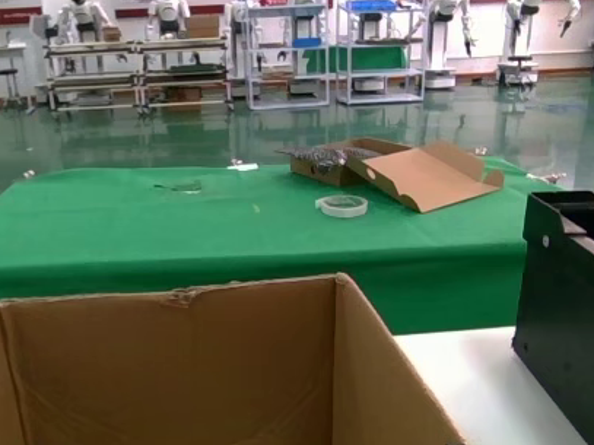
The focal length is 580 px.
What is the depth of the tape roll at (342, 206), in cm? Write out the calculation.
Physical size: about 9.4 cm
Edges: (315, 206), (367, 206)
Apparent size = 367 - 315 = 52 px
Distance = focal length * physical size / apparent size = 580 * 9.4 / 52 = 104.8 cm
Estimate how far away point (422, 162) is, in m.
1.212
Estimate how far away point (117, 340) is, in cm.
39.3
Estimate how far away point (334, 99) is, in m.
6.569
